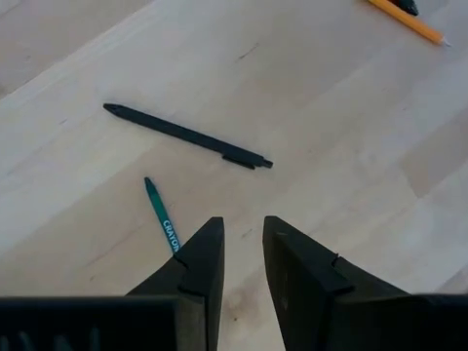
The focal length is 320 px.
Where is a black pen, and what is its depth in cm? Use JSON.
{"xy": [236, 155], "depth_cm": 26.7}
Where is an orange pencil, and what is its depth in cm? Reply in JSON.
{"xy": [431, 35], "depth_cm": 29.1}
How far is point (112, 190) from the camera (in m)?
0.255
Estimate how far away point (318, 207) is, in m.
0.290
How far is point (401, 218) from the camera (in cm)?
30.7
